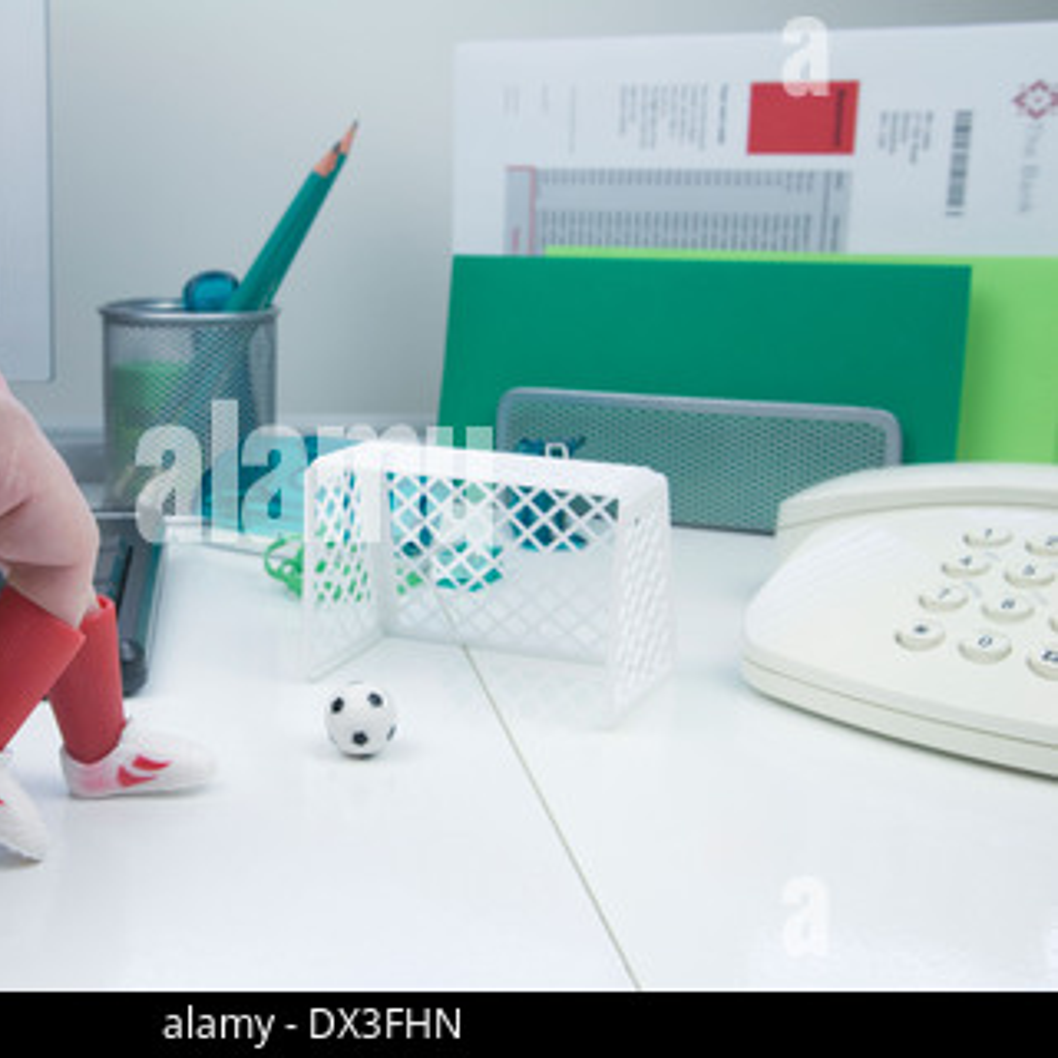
- distance from camera to the green paper folder at pixel (712, 335)? Tell me briefly.
- The camera is 92.2 cm from the green paper folder at pixel (712, 335).
- the white miniature shoe at pixel (140, 765) how wide
Tell me briefly.
- 2.1 cm, roughly.
- Is the white miniature shoe at pixel (140, 765) nearer to the camera than the green pencil at pixel (292, 229), or the other way round? Tell me briefly.
- The white miniature shoe is closer to the camera.
